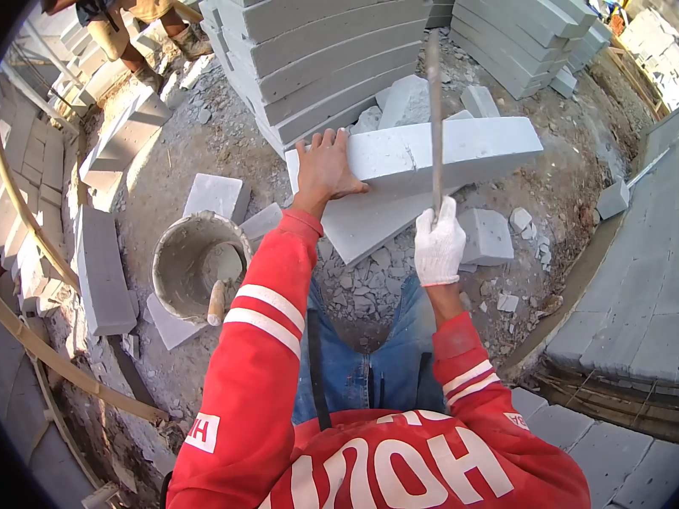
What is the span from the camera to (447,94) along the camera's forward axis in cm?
95.6

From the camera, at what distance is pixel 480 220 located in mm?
720

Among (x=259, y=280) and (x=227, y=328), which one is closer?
(x=227, y=328)

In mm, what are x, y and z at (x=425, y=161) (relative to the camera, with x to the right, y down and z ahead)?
(165, -181, 463)

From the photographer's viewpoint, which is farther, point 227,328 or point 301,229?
point 301,229

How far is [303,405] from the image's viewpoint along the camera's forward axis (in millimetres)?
465

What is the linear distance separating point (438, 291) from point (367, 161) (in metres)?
0.266

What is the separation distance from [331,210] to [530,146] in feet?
1.720

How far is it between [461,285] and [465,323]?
1.708ft

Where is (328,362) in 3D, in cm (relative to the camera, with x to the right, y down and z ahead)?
(-2.5, 22.7, 51.7)

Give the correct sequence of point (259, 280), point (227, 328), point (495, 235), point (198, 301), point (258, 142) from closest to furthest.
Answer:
point (227, 328) → point (259, 280) → point (198, 301) → point (495, 235) → point (258, 142)

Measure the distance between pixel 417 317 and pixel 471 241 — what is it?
1.042ft

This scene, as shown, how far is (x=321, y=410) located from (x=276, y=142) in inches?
30.22

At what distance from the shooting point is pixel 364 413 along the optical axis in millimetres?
457

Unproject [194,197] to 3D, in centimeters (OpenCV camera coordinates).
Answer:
(-50.2, -18.8, 78.4)

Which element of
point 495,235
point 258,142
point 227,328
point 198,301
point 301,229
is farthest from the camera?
point 258,142

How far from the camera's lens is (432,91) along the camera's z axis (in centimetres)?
31.5

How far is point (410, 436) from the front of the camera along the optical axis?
26.6cm

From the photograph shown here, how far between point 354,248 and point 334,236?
60mm

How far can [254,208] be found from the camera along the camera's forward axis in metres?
0.878

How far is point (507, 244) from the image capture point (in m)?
0.745

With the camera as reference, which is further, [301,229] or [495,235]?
[495,235]

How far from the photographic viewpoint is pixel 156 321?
73.3 cm
